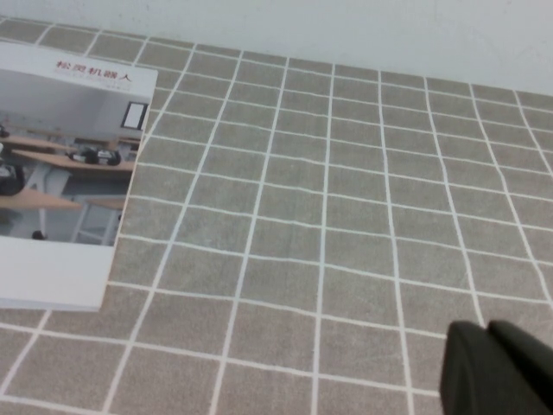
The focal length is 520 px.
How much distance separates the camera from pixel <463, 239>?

37.1 cm

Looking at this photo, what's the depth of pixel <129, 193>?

36.0 cm

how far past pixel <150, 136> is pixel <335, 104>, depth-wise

7.9 cm

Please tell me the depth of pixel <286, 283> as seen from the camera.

31.7 cm

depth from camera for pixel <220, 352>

27.4 cm

